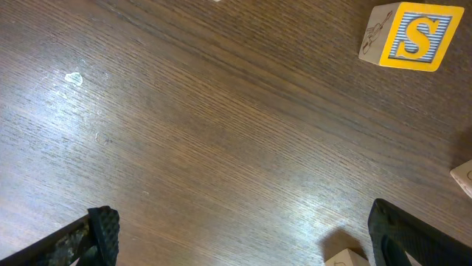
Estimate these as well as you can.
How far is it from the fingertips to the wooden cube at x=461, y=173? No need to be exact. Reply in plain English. Around 18 cm to the wooden cube at x=461, y=173.
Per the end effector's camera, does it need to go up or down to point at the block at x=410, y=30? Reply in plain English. Up, in its own frame.
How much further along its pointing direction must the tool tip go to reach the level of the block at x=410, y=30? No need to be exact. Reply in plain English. It's 6 cm.
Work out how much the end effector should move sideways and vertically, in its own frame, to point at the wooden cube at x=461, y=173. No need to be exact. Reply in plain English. You'd move 16 cm to the right and 3 cm down.
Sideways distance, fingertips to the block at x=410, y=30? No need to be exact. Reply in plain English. My estimate is 9 cm to the right.
